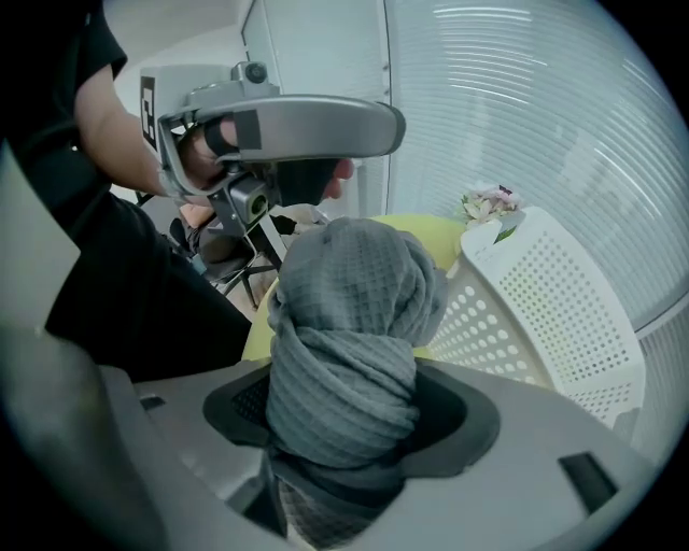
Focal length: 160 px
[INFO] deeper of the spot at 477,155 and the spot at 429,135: The spot at 429,135.
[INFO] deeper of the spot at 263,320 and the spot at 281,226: The spot at 281,226.
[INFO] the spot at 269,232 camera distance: 69 cm.
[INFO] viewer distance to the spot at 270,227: 67 cm.
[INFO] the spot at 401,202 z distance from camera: 74 cm.
